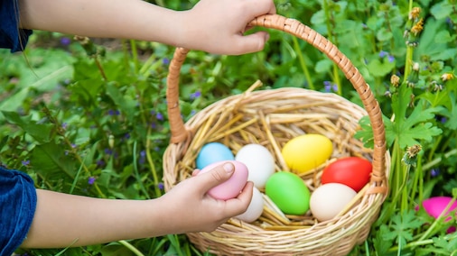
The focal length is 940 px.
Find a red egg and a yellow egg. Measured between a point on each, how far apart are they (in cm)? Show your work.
Red egg: at (349, 172), depth: about 103.7 cm
Yellow egg: at (306, 151), depth: about 108.1 cm
Gap across the image: about 5.2 cm
Depth gap = 108.1 - 103.7 = 4.4 cm
Straight-line distance = sqrt(gap across the image^2 + depth gap^2) = sqrt(5.2^2 + 4.4^2) = 6.8 cm
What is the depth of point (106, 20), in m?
0.936
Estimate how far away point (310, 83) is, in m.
1.148
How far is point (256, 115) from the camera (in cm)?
112.0
